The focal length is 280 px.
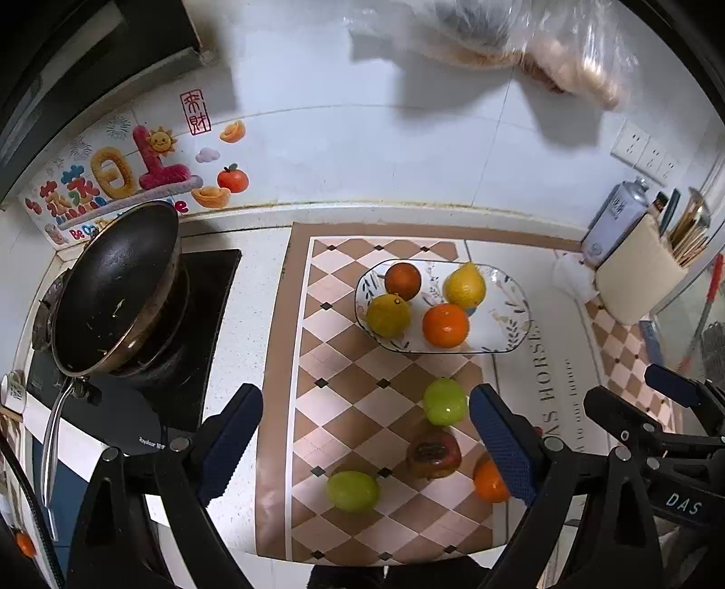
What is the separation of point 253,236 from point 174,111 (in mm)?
299

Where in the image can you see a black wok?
(117, 290)

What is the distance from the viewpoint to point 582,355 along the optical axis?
0.38 metres

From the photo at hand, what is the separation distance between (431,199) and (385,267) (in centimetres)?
17.5

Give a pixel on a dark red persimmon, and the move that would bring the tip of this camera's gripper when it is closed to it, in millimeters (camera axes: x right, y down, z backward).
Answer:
[433,454], offset (75, 126, -137)

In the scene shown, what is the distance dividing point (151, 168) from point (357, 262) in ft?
1.49

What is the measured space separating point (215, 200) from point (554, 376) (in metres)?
0.69

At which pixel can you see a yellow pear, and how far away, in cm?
(464, 286), 37.7 cm

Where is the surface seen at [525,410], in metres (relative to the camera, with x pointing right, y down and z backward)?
(0.238, 0.153, -0.342)

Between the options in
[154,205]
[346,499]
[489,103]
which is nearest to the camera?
[346,499]

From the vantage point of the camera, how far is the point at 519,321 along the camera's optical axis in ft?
1.30

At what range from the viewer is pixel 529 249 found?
1.654 feet

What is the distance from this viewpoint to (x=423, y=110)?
32.9cm

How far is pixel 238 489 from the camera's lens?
28.5cm

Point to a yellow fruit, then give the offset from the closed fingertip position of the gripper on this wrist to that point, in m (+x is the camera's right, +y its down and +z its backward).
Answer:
(389, 315), offset (0.031, -0.025, -0.222)

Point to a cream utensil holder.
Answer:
(643, 272)

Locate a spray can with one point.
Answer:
[616,217]

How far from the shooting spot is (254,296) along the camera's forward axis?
43.8 centimetres

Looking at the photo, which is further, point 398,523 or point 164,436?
point 164,436

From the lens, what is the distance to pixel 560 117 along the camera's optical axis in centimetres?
29.1

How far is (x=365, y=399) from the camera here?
1.173ft

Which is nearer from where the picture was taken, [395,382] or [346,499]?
[346,499]

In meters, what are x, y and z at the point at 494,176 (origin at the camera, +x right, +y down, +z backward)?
(0.236, -0.239, -0.425)
